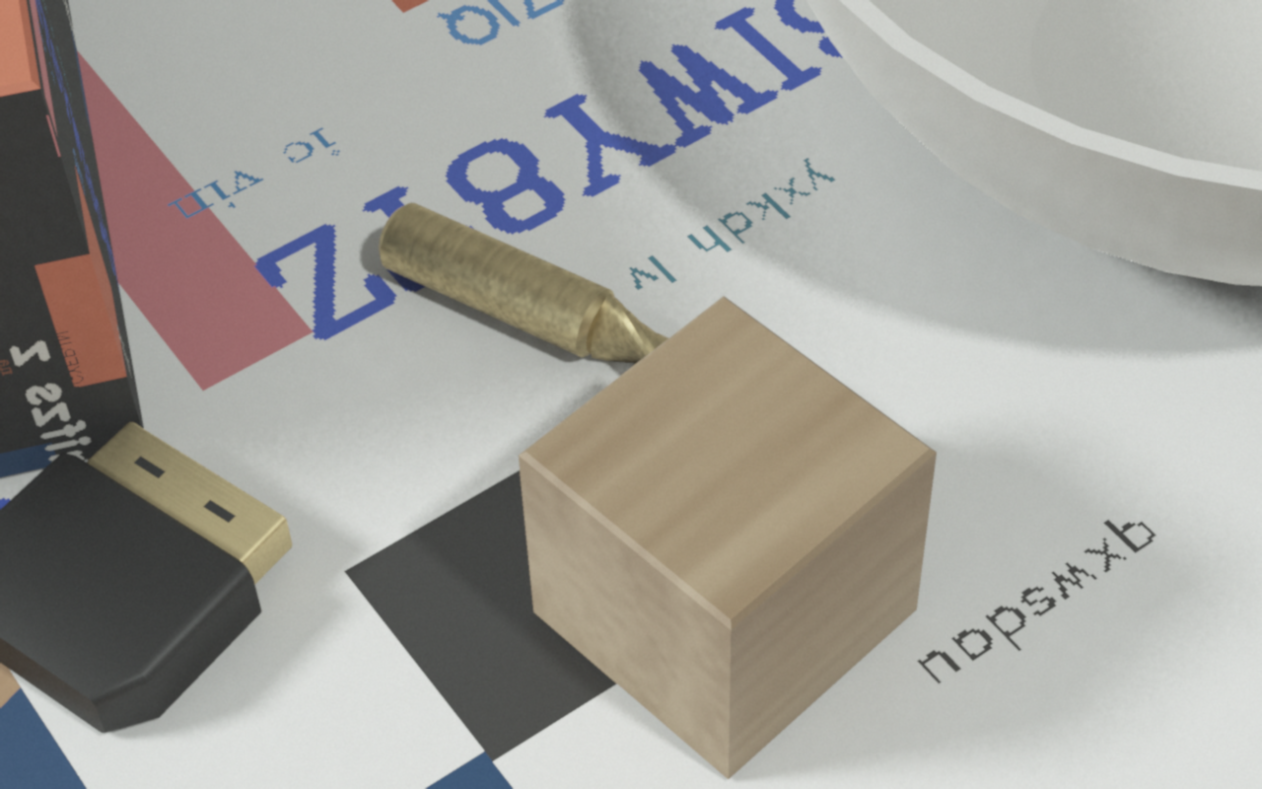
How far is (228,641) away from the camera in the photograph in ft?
1.00

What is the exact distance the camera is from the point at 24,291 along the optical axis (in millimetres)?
299

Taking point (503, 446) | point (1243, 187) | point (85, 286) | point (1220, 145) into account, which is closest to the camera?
point (1243, 187)

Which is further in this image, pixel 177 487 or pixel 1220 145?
pixel 1220 145

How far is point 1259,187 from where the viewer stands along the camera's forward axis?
0.918 ft

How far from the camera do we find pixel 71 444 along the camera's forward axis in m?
0.32

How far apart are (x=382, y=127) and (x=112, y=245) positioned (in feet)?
0.15

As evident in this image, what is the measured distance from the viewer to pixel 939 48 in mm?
361

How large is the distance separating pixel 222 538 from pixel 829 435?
8.1 centimetres

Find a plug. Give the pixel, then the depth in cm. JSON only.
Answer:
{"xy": [129, 577], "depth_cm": 30.2}

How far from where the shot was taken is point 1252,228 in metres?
0.29

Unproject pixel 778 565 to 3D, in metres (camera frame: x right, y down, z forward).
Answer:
(0.017, 0.019, 0.272)

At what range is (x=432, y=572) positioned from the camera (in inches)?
12.39

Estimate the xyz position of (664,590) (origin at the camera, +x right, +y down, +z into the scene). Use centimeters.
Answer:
(0.4, 2.2, 27.5)

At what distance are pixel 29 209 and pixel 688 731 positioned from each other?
0.10m

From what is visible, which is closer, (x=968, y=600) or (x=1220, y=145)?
(x=968, y=600)

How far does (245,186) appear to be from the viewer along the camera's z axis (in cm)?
35.9

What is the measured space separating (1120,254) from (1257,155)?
50mm
